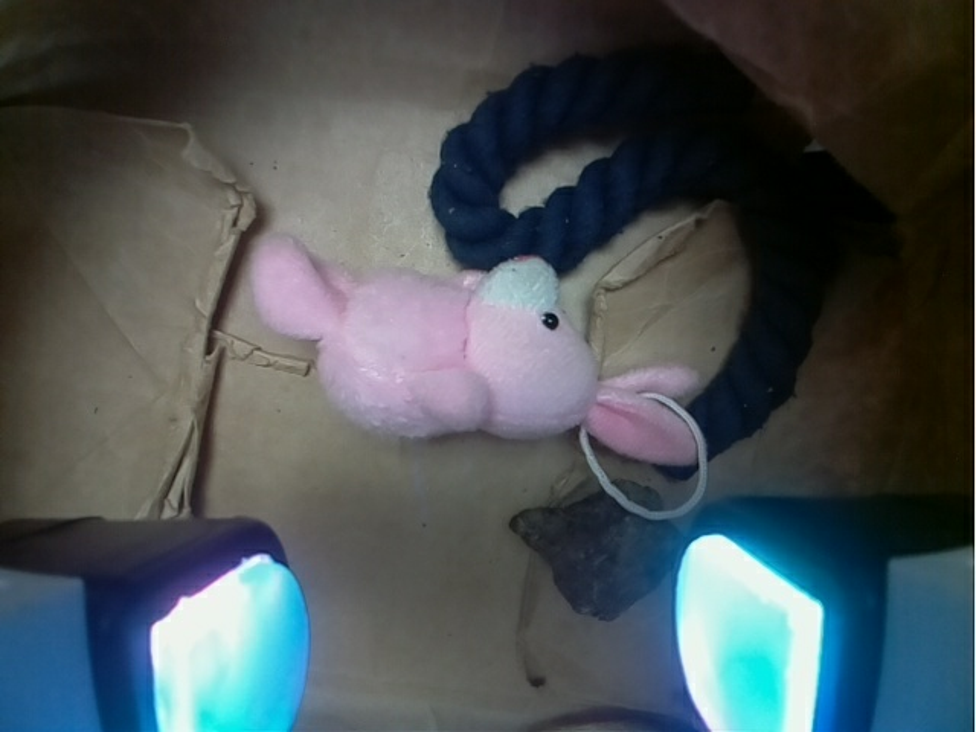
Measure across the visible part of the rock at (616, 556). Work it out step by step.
True size ~ 2.8 cm
Opposite edges: (574, 501), (646, 595)
Apparent size = sqrt((646 - 574)**2 + (595 - 501)**2) = 118 px
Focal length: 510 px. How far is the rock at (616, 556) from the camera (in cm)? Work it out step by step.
Distance = focal length * true size / apparent size = 510 * 2.8 / 118 = 12.1 cm
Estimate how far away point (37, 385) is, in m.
0.133
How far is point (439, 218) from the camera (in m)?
0.123
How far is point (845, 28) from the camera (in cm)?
6.4
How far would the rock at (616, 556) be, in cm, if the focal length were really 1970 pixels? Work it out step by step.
Distance = focal length * true size / apparent size = 1970 * 2.8 / 118 = 46.7 cm
